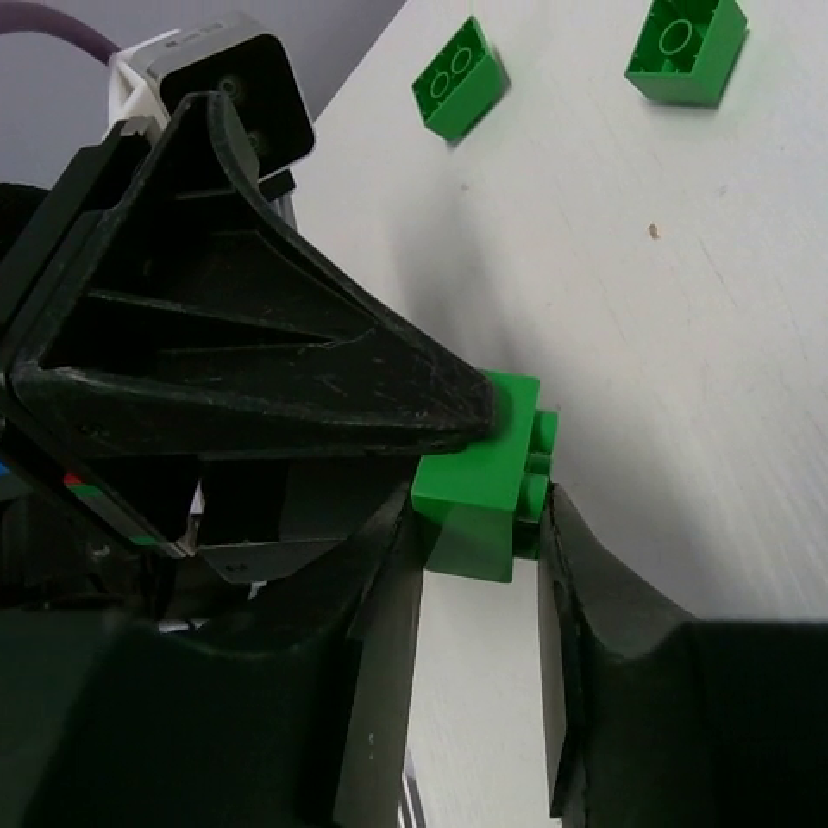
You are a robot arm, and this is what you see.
Q1. In an unmirrored copy of the camera image, which side of the small green lego near (690, 38) would the green brick near (461, 85) appear on: left or right?
A. right
B. left
A1. B. left

Q2. Which side of the green brick near (461, 85), right or left in the camera view, faces away from the small green lego near (690, 38)?
A. right
B. left
A2. B. left

